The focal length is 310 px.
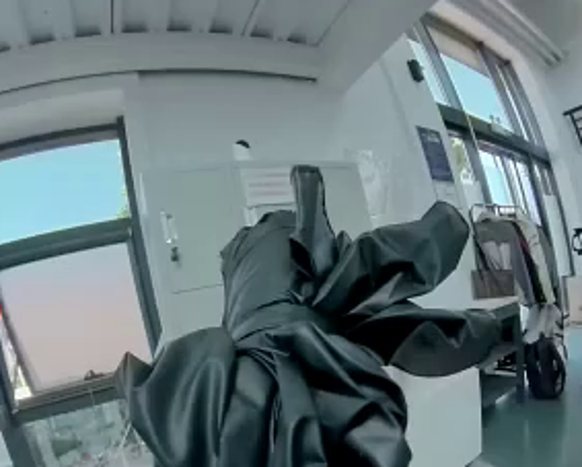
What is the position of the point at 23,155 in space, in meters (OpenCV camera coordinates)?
(-1.231, -0.468, 1.240)

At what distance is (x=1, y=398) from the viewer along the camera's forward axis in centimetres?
95.3

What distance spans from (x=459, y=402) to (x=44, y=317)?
2061 mm

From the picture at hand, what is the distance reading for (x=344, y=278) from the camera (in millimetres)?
104

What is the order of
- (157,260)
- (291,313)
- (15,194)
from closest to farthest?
(291,313) → (157,260) → (15,194)

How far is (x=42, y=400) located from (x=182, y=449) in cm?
165.2

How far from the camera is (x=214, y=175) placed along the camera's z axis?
981 millimetres

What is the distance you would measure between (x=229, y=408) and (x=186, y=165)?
37.96 inches

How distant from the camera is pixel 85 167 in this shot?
1.36 meters

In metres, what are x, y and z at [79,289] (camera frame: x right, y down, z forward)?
(-0.962, 0.199, 1.227)

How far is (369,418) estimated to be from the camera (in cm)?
7.1

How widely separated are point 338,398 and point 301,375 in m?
0.01

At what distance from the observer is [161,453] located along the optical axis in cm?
6.0

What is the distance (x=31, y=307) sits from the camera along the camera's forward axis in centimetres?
112.3

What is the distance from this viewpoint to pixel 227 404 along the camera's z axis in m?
0.07

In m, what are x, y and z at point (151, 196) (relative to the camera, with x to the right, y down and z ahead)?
(-0.403, -0.124, 0.890)

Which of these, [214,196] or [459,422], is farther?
[459,422]

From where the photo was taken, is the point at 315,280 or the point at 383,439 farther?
the point at 315,280

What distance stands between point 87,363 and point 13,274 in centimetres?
54.7

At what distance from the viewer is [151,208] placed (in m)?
0.88

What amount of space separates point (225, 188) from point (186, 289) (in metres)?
0.34

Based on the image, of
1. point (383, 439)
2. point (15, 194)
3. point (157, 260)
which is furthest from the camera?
point (15, 194)

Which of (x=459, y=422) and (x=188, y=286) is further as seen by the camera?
(x=459, y=422)
